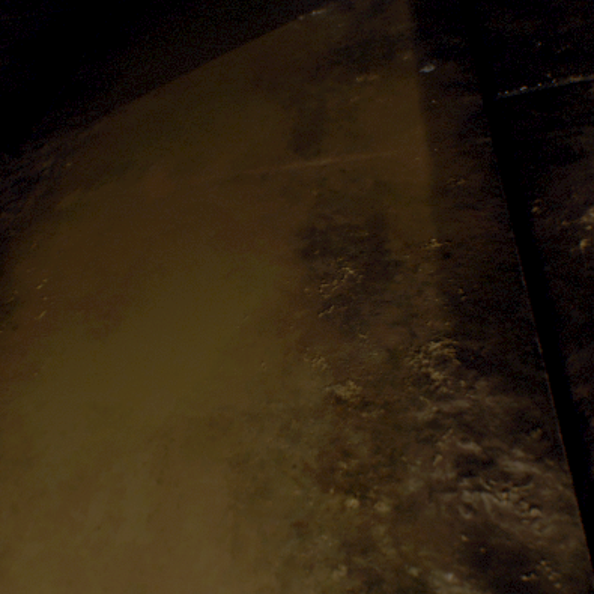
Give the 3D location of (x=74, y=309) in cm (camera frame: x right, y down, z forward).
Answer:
(-59, 3, 124)

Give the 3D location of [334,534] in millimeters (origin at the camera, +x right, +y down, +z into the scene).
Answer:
(58, 385, 815)

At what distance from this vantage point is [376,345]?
989mm

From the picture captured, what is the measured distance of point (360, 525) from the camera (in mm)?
815

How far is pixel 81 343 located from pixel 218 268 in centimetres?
39

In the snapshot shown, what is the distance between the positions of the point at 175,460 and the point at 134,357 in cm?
28

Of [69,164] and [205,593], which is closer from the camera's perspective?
[205,593]

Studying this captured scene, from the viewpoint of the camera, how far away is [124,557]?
2.84 ft

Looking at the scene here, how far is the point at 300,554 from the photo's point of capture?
810 millimetres

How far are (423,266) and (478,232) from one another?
0.49 ft

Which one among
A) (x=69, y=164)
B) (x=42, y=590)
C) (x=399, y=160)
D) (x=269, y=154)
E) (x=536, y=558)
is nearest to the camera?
(x=536, y=558)

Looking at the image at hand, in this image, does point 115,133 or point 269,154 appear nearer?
point 269,154

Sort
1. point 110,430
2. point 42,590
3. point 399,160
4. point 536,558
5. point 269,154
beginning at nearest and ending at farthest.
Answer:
point 536,558 → point 42,590 → point 110,430 → point 399,160 → point 269,154

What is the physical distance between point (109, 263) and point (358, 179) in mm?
722

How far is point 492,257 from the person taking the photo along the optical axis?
1.04 meters

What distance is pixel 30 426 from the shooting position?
107 centimetres

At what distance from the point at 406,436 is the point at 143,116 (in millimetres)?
1464

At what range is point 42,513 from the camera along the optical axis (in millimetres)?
944

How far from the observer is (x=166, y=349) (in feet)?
3.61

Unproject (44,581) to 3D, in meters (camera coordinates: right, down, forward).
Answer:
(-0.46, 0.51, 0.87)

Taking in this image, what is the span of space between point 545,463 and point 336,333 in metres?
0.42

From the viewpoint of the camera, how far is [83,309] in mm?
1234

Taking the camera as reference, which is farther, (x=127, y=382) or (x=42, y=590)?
(x=127, y=382)
